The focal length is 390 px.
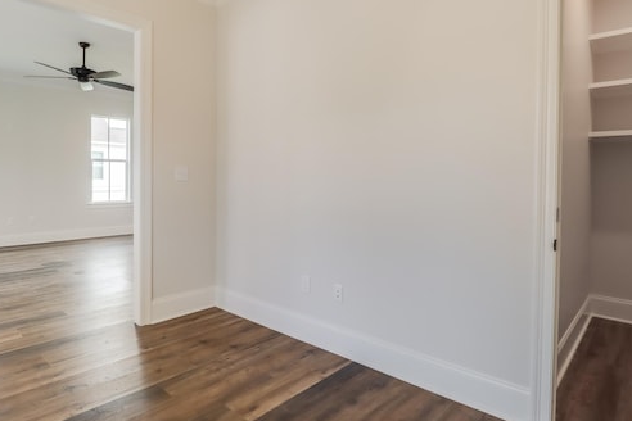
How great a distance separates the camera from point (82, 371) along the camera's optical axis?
2258 mm

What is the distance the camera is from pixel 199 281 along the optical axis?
3359 mm

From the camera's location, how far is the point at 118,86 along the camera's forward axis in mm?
5037

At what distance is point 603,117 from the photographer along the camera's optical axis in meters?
3.38

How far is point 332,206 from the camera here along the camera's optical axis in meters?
2.62

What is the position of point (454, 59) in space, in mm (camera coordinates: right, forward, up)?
(720, 2078, 795)

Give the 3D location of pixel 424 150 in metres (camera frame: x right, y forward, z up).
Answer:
(0.60, 2.20, 0.33)

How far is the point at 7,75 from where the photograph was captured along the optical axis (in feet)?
18.9

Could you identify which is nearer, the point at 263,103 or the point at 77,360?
the point at 77,360

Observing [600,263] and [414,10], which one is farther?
[600,263]

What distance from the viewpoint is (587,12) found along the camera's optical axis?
9.92ft

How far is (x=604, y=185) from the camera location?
3.47 metres

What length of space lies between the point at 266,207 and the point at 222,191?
554 millimetres

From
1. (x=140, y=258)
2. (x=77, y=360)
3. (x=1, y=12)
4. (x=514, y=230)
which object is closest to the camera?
(x=514, y=230)

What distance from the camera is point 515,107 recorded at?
6.24 ft

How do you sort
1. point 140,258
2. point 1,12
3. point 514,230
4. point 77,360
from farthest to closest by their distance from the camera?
point 1,12, point 140,258, point 77,360, point 514,230

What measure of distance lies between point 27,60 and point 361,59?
5.20 metres

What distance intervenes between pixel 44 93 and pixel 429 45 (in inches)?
267

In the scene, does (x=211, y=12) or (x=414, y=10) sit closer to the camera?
(x=414, y=10)

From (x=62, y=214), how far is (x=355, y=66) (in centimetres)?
647

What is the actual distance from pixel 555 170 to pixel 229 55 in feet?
8.39

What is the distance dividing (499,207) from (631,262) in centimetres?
226

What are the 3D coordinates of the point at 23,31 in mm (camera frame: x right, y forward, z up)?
(-3211, 4018, 1969)
